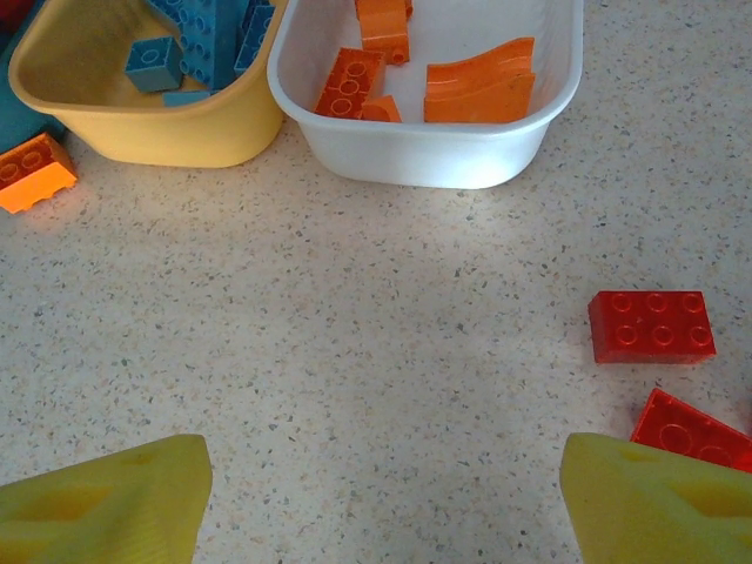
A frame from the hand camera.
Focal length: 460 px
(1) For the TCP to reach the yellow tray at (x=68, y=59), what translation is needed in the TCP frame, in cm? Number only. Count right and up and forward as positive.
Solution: -21.0, 7.4, 27.2
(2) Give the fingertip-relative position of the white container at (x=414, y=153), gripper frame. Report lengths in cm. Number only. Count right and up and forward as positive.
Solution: 1.7, 2.9, 17.7
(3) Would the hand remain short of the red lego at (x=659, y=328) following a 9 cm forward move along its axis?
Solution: yes
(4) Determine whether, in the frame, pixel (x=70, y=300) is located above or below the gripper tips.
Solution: above
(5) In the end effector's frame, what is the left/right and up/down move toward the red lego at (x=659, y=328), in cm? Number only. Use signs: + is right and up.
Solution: 12.9, -3.9
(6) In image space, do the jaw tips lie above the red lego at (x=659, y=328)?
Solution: no
